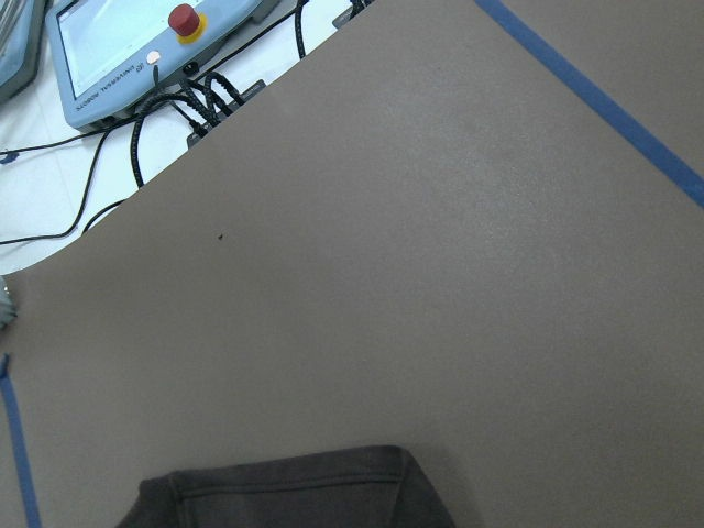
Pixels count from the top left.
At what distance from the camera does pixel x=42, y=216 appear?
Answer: Around 54.8 cm.
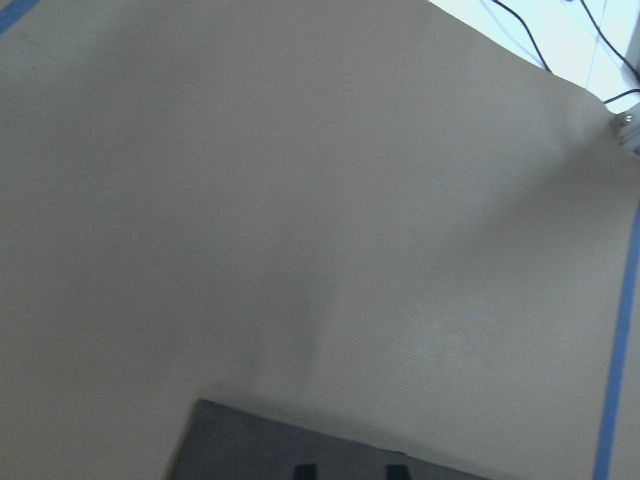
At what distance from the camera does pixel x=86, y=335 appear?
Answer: Around 20.4 cm.
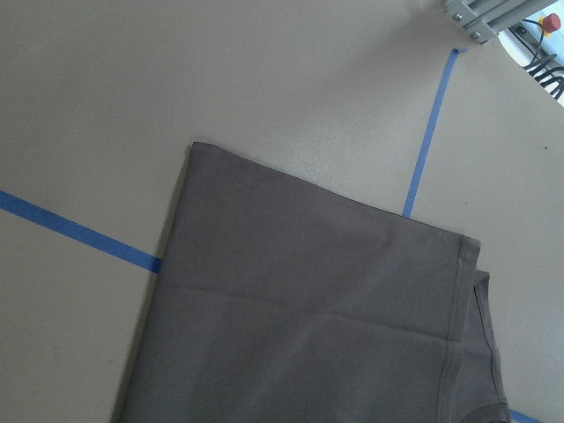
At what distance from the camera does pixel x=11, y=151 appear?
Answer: Around 25.4 cm.
